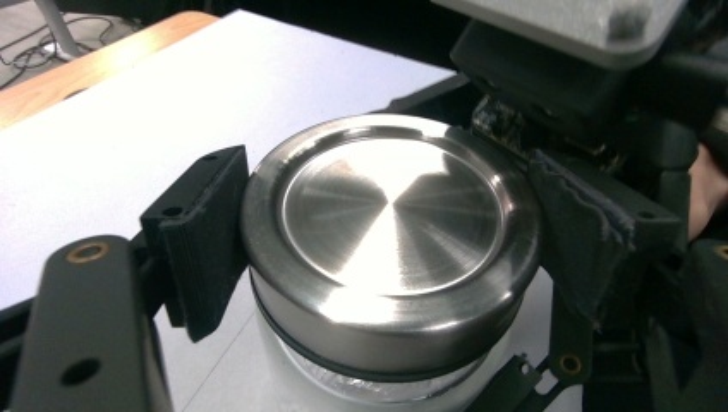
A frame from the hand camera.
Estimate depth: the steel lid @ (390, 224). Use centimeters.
9.2 centimeters.
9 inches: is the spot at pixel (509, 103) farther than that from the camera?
No.
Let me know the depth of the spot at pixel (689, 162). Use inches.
4.0 inches.
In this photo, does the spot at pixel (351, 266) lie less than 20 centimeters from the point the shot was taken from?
Yes.
